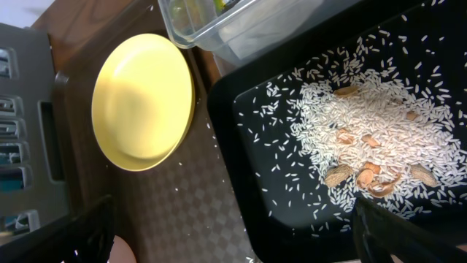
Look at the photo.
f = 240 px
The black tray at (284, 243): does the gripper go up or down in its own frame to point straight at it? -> Down.
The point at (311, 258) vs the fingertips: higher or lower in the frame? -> Lower.
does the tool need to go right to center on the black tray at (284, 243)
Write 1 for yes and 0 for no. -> 1
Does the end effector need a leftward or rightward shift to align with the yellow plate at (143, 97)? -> Left.
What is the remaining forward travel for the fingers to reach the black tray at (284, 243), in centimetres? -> 10 centimetres.
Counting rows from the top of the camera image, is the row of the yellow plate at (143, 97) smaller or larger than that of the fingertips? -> Smaller.
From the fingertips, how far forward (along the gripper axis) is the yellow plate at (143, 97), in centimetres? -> 25 centimetres.
